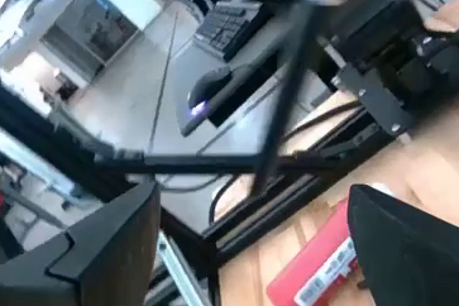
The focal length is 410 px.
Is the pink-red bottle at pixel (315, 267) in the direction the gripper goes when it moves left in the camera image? no
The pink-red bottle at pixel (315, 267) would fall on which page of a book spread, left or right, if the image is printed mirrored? left
